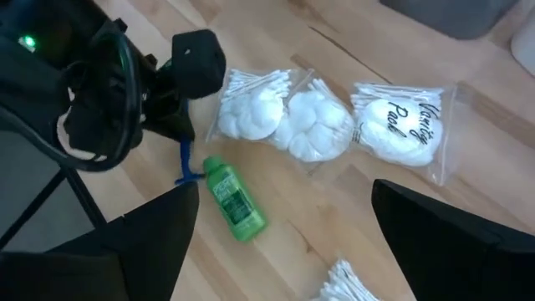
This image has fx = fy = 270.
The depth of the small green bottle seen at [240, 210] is 0.28 metres.
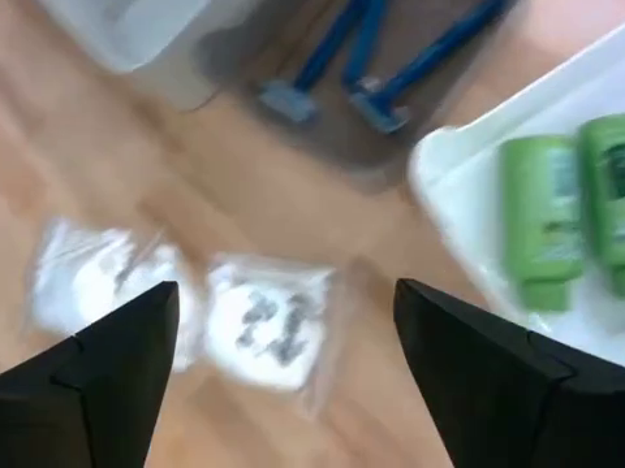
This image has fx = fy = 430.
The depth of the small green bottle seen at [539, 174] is 0.23 metres.
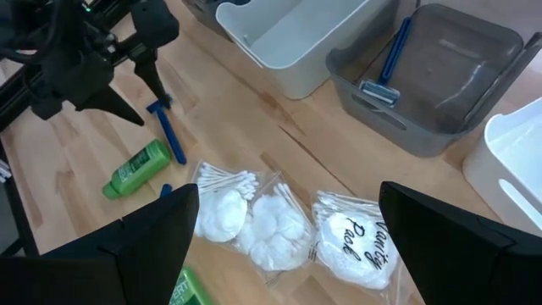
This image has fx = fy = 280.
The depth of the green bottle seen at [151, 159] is 0.35 metres.
